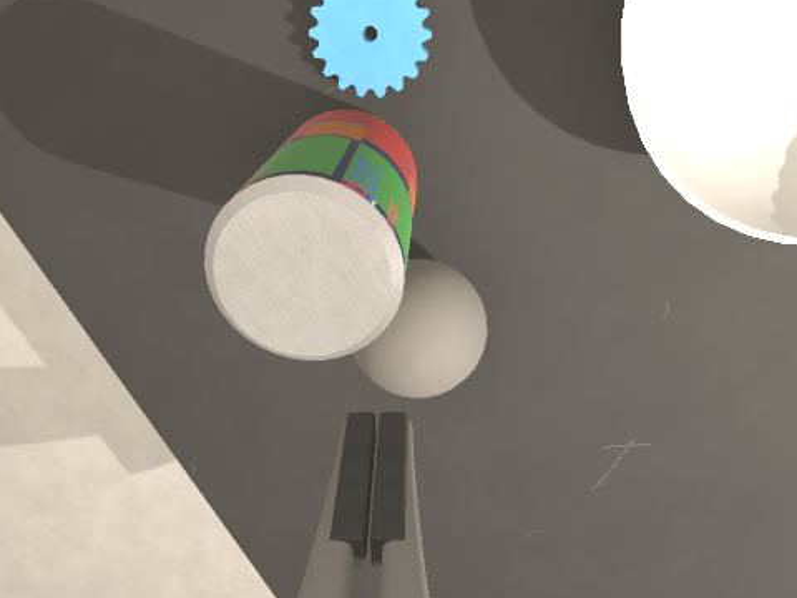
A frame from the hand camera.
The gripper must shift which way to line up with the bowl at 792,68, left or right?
right
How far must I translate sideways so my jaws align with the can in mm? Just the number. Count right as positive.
-22
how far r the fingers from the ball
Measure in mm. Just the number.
131
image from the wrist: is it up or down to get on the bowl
up
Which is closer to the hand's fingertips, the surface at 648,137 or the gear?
surface at 648,137
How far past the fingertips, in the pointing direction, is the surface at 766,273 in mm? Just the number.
179
